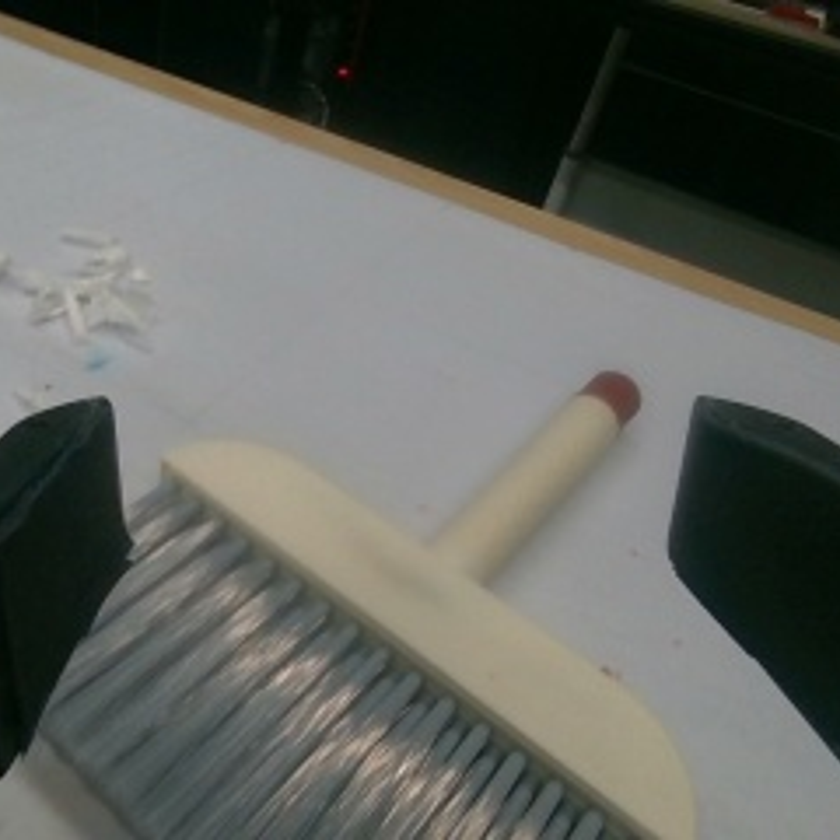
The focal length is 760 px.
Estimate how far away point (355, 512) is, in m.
0.218
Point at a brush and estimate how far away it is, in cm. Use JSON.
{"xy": [309, 691], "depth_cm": 18.0}
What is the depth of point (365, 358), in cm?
32.0
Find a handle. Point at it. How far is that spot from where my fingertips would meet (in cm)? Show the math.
Where the fingertips would meet: at (398, 464), depth: about 11.2 cm
Handle: at (554, 463), depth: about 28.0 cm
Forward = object depth - fingertip depth = 28.0 - 11.2 = 16.8 cm
Right of the fingertips: about 7.1 cm
Down from the fingertips: about 1.0 cm
Distance = sqrt(forward^2 + right^2 + down^2) = sqrt(16.8^2 + 7.1^2 + 1.0^2) = 18.3 cm
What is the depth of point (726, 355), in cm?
38.5
